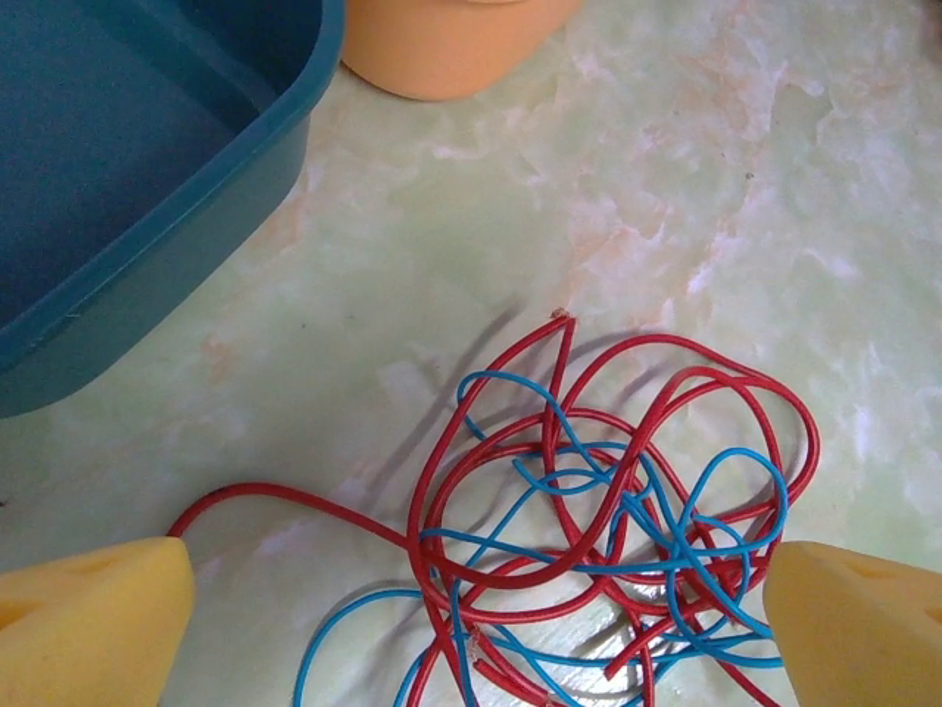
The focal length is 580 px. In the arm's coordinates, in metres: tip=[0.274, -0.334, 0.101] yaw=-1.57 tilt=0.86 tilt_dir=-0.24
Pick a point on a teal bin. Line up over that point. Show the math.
Teal bin: at (133, 178)
Where the gripper would land: (412, 537)
Gap right in the picture ≈ -0.090 m
Gap up in the picture ≈ 0.104 m
Picture right, in the arm's axes = (cos(yaw), sin(yaw)) = (cos(-1.57), sin(-1.57)) = (0.001, -1.000)
Picture up, in the arm's axes = (-sin(yaw), cos(yaw)) = (1.000, 0.001)
Move = gap right × picture right + gap up × picture up = -0.090 × (0.001, -1.000) + 0.104 × (1.000, 0.001) = (0.104, 0.090) m
Target = tip + move = (0.274, -0.334) + (0.104, 0.090) = (0.378, -0.244) m
Length of the move = √(0.104² + 0.090²) = 0.138 m
Already lined up (within 0.02 m)? 0.138 ≥ 0.02, so no
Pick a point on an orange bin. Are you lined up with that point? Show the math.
Orange bin: at (442, 46)
Where the gripper would land: (412, 537)
Gap right in the picture ≈ -0.001 m
Gap up in the picture ≈ 0.145 m
Picture right, in the arm's axes = (cos(yaw), sin(yaw)) = (cos(-1.57), sin(-1.57)) = (0.001, -1.000)
Picture up, in the arm's axes = (-sin(yaw), cos(yaw)) = (1.000, 0.001)
Move = gap right × picture right + gap up × picture up = -0.001 × (0.001, -1.000) + 0.145 × (1.000, 0.001) = (0.145, 0.001) m
Target = tip + move = (0.274, -0.334) + (0.145, 0.001) = (0.419, -0.333) m
Length of the move = √(0.145² + 0.001²) = 0.145 m
Lined up (within 0.02 m)? 0.145 ≥ 0.02, so no
